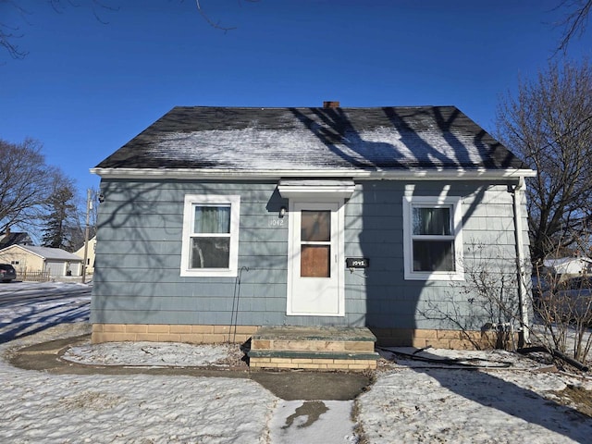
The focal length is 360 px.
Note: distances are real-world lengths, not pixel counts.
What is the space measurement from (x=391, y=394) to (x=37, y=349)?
5.99m

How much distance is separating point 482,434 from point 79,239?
229 ft

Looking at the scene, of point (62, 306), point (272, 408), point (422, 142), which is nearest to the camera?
point (272, 408)

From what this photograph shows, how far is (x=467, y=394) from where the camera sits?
4027mm

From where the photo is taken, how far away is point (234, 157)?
7.12 m

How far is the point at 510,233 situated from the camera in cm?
641

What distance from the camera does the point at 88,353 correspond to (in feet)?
18.7

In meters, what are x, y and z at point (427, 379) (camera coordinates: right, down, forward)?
(1.65, 1.97, 4.52)

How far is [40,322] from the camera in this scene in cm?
916

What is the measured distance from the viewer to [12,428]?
3184 millimetres

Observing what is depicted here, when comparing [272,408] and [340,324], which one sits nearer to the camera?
[272,408]

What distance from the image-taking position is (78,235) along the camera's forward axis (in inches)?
2414

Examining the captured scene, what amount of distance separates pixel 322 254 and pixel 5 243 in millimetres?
60167

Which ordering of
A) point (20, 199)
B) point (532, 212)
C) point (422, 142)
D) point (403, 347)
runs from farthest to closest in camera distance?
point (20, 199) > point (532, 212) > point (422, 142) > point (403, 347)

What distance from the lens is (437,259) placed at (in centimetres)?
648

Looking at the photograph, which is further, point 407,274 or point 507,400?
point 407,274

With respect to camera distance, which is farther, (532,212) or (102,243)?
(532,212)

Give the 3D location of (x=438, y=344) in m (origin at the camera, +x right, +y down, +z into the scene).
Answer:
(2.47, 2.12, 6.23)

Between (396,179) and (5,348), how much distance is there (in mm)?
7593

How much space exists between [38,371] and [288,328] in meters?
3.52

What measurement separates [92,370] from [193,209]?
9.97ft

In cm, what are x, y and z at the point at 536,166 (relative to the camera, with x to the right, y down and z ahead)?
(1038, -242, 1561)

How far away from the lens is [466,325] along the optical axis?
6242 mm
